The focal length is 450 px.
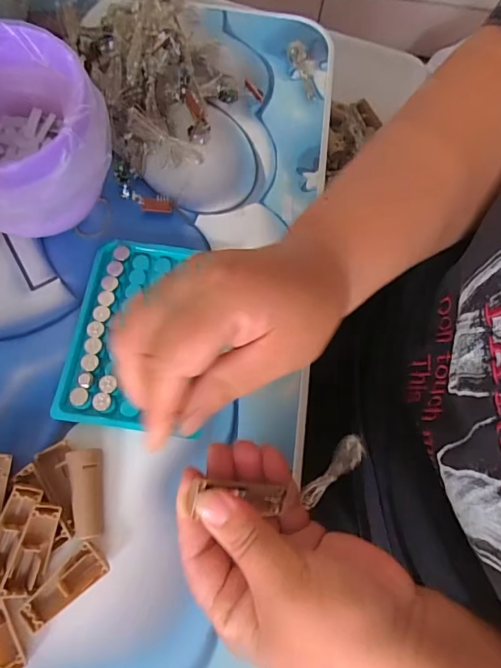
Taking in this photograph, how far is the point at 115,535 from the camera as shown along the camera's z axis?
0.252m

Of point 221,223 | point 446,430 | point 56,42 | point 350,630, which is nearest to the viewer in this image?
point 350,630

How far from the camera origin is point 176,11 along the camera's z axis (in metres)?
0.364

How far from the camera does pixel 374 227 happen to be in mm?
237

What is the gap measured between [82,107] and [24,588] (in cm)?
27.0

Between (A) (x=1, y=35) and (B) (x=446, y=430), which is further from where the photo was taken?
(A) (x=1, y=35)

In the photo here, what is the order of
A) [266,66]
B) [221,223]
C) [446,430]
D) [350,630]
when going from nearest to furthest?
[350,630], [446,430], [221,223], [266,66]

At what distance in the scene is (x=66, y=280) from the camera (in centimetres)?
31.4

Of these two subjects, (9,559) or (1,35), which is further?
(1,35)

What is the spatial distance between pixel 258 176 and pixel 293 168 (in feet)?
0.098

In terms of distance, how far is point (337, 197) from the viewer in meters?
0.246

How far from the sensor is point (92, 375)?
0.282 m

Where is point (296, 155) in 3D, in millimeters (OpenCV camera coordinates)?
(36, -142, 367)

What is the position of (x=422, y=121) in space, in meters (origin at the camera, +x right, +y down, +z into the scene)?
(0.097, -0.120, 0.263)

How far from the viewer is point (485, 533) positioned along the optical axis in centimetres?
19.9

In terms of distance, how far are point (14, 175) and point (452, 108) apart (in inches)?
9.63

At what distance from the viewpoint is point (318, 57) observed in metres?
0.412

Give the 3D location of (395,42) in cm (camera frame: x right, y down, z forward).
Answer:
(35.5, -71.5, 115.5)

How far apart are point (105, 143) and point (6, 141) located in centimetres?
9.9

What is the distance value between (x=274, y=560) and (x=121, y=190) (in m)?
0.275

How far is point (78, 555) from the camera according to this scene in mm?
243

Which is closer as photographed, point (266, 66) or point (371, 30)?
point (266, 66)

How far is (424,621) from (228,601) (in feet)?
0.283
